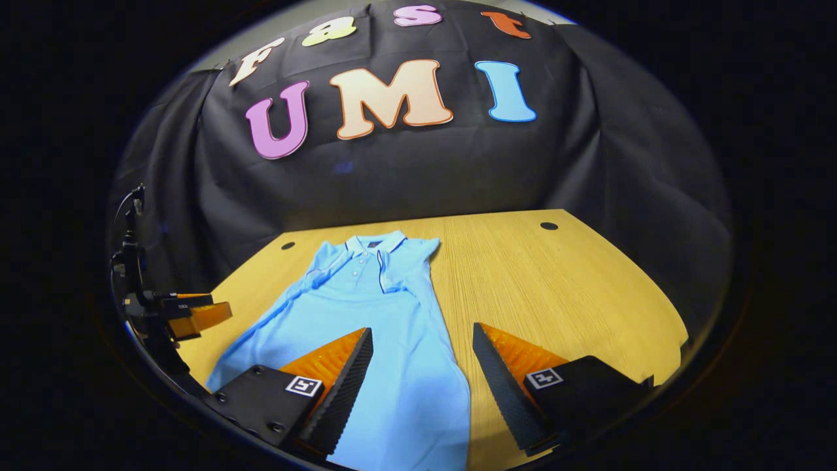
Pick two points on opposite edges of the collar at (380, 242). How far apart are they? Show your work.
Actual span ~ 15.6 cm
Opposite edges: (346, 247), (403, 240)
Span in the image = sqrt((403 - 346)**2 + (247 - 240)**2) = 57 px
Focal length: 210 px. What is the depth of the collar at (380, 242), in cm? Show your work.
Depth = focal length * actual span / span in the image = 210 * 15.6 / 57 = 57.5 cm
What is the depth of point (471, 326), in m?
0.275
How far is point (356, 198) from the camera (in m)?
0.656
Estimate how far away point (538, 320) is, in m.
0.257
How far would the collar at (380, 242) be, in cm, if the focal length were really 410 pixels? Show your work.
Depth = focal length * actual span / span in the image = 410 * 15.6 / 57 = 112.2 cm
